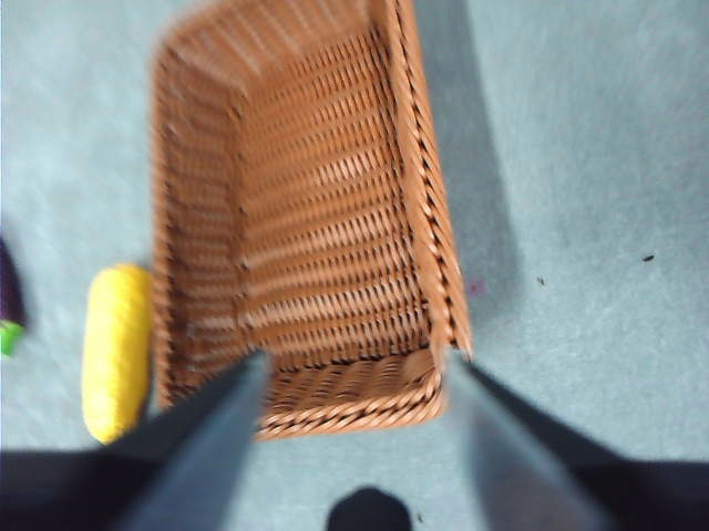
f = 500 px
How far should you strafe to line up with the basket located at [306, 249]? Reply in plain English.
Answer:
That's 1.5 inches to the left.
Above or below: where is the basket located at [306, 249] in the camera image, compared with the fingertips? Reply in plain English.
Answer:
The basket located at [306, 249] appears above the fingertips in the camera image.
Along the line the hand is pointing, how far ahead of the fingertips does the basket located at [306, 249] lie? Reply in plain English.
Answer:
The basket located at [306, 249] is 7.8 inches ahead.
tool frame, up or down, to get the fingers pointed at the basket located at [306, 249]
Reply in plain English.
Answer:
Shift down.
